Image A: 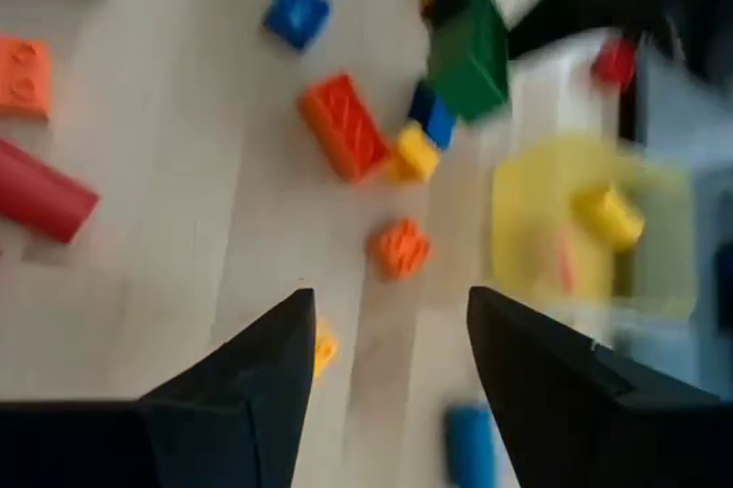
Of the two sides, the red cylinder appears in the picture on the left.
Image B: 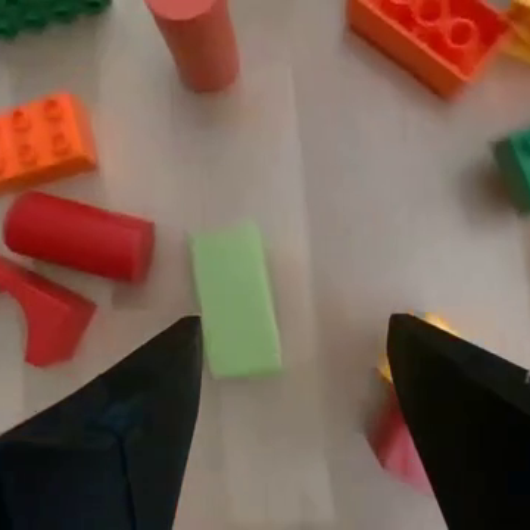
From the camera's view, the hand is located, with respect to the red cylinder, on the right.
